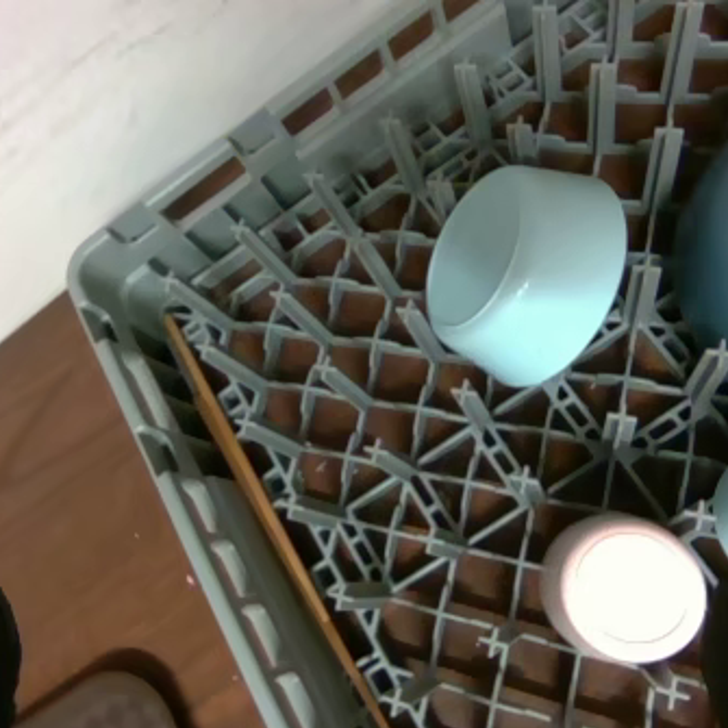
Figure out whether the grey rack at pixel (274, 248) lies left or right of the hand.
left
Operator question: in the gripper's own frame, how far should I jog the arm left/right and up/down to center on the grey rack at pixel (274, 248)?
left by 51 mm and down by 45 mm
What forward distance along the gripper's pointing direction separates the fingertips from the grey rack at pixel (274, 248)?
418 mm
